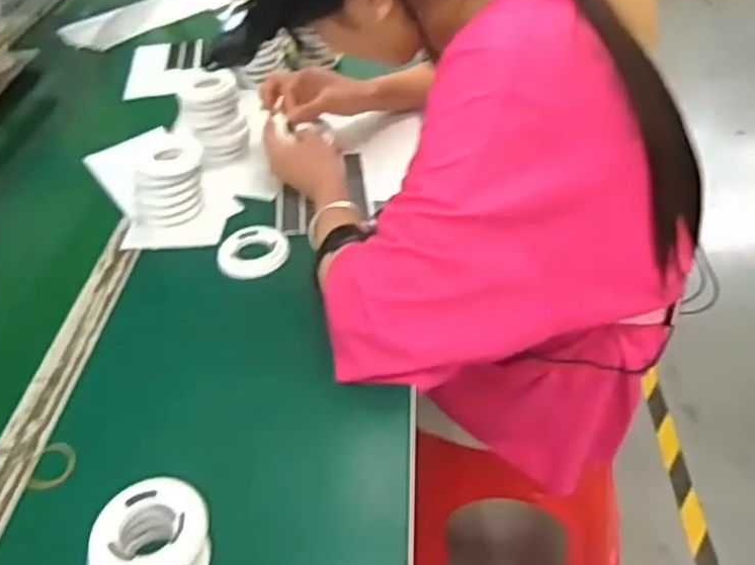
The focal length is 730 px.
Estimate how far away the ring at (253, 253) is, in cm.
78.5
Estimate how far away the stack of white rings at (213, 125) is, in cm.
91.6
